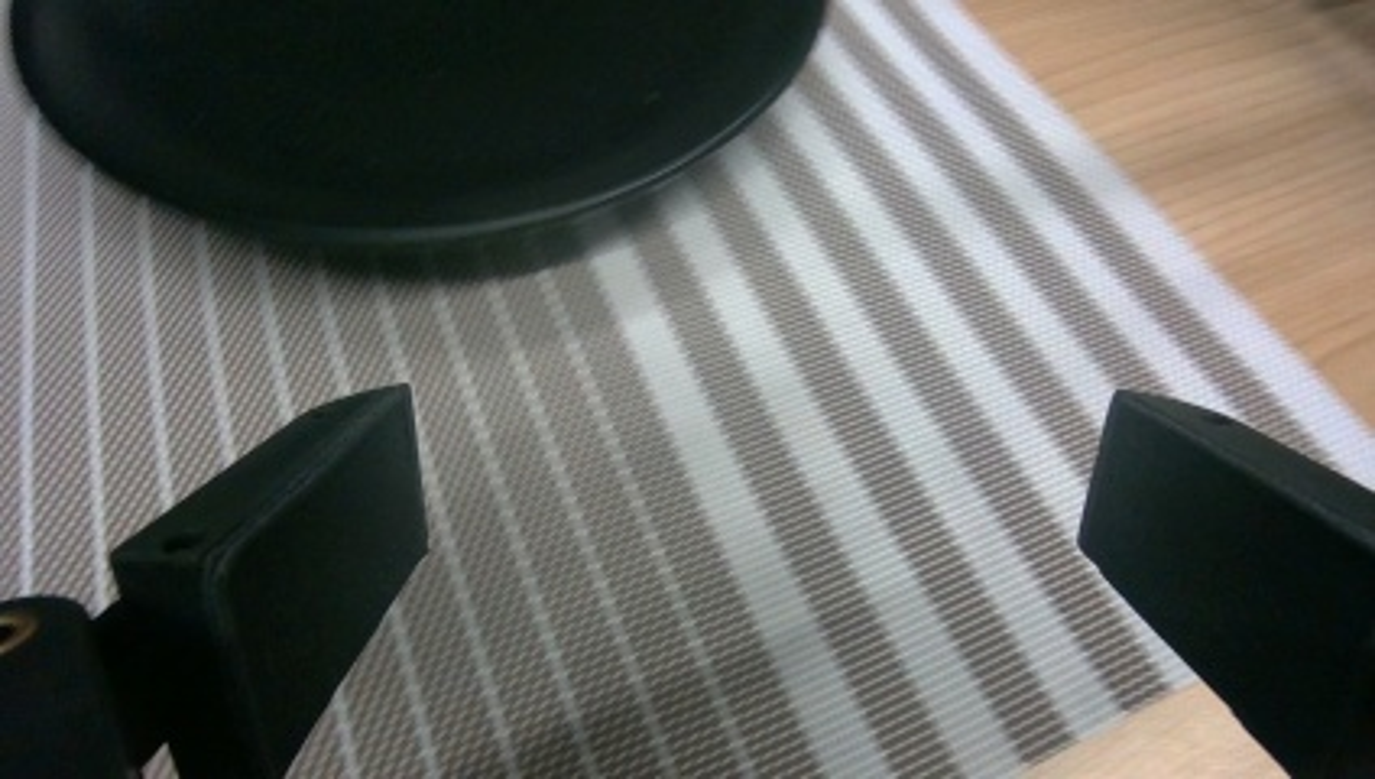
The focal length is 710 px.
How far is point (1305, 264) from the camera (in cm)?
18.7
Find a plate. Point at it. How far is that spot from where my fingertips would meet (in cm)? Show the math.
Where the fingertips would meet: pixel (747, 436), depth: about 11.4 cm
Plate: pixel (403, 111), depth: about 18.9 cm
Ahead = object depth - fingertip depth = 18.9 - 11.4 = 7.5 cm
Right of the fingertips: about -8.6 cm
Down from the fingertips: about -8.3 cm
Total distance = sqrt(ahead^2 + right^2 + down^2) = sqrt(7.5^2 + (-8.6)^2 + (-8.3)^2) = 14.1 cm
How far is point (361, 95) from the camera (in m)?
0.19
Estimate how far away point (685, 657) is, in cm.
13.3
